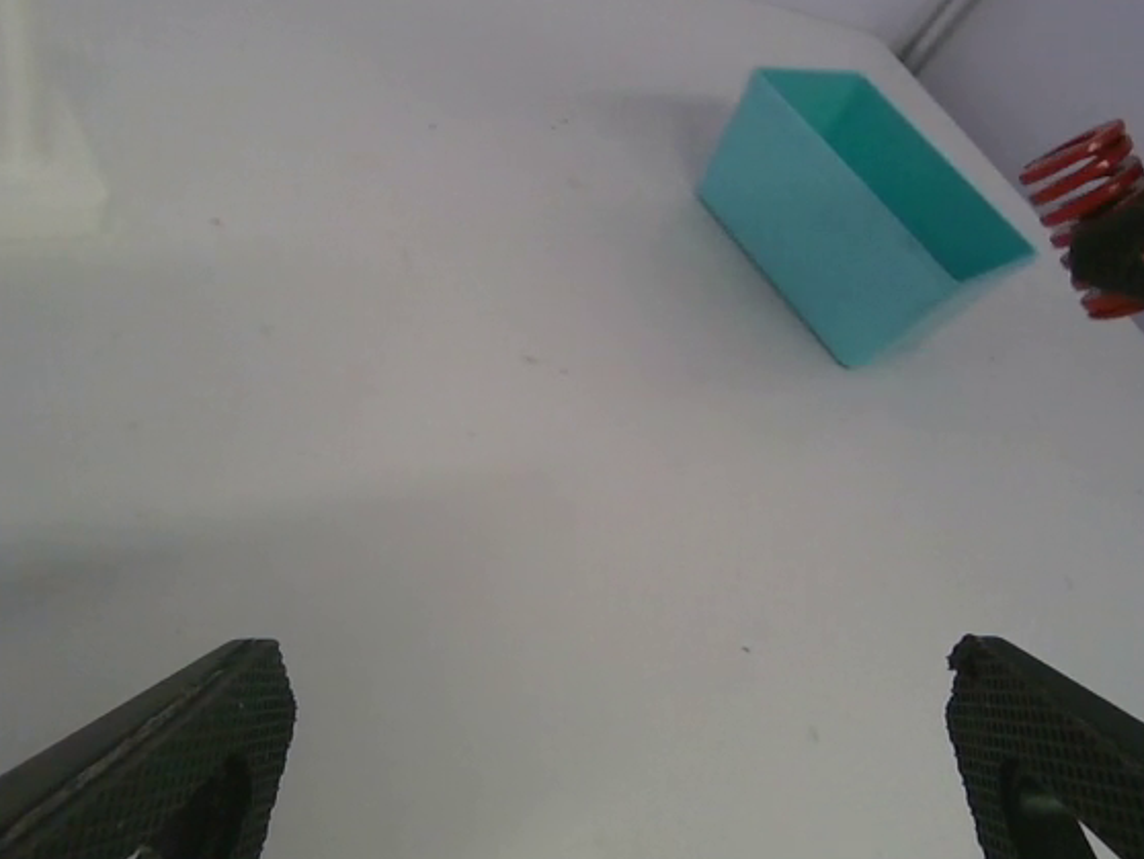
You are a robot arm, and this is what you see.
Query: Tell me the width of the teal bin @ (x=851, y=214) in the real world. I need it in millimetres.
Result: It's about 136 millimetres across.
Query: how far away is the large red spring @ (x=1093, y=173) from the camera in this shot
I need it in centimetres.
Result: About 21.6 centimetres from the camera.
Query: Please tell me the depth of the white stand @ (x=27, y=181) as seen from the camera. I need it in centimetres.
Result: The white stand @ (x=27, y=181) sits about 23.0 centimetres away.
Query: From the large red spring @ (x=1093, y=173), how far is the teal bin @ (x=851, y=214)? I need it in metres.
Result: Looks like 0.145 metres.
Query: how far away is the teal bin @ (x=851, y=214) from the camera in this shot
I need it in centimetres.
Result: Looks like 35.7 centimetres.
